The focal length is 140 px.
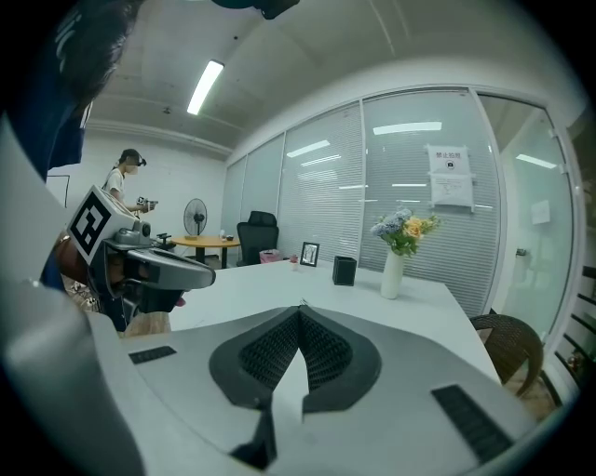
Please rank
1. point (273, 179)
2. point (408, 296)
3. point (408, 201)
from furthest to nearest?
point (273, 179) → point (408, 201) → point (408, 296)

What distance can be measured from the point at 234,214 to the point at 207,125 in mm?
2373

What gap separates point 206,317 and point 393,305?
572mm

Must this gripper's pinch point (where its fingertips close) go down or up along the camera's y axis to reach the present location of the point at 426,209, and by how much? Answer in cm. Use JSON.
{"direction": "up", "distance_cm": 25.4}

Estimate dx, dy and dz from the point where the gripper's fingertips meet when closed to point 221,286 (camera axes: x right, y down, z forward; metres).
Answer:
(-0.280, 0.127, 0.361)

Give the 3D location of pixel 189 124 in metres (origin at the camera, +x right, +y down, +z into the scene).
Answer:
(-2.498, -2.607, 2.191)

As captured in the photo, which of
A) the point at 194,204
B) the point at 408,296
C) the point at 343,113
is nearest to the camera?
the point at 408,296

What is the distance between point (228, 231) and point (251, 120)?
2.46 m

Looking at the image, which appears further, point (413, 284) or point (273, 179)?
point (273, 179)

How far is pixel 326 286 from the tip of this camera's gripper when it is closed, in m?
0.51

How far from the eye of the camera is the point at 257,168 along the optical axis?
2.17m

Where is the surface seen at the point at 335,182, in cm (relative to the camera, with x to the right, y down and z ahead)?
(34.6, -52.5, 125.9)

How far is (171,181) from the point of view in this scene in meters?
2.39

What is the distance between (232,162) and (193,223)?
163.2 cm

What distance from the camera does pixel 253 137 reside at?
2.30 m

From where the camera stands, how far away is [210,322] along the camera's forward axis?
0.27m

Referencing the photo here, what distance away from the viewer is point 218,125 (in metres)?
2.51

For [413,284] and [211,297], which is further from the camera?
[413,284]

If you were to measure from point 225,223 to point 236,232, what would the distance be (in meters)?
0.61

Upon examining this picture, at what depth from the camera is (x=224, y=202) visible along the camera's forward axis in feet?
10.09

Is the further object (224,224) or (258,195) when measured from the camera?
(224,224)

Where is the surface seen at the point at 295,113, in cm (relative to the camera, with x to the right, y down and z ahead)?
(-4.8, -175.7, 161.0)

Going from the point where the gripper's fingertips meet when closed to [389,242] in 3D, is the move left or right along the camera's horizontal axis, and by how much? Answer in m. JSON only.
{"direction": "right", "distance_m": 0.339}

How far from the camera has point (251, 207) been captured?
7.319ft

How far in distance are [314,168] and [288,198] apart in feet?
1.54

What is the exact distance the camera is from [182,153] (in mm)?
2457

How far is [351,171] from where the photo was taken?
115.3 centimetres
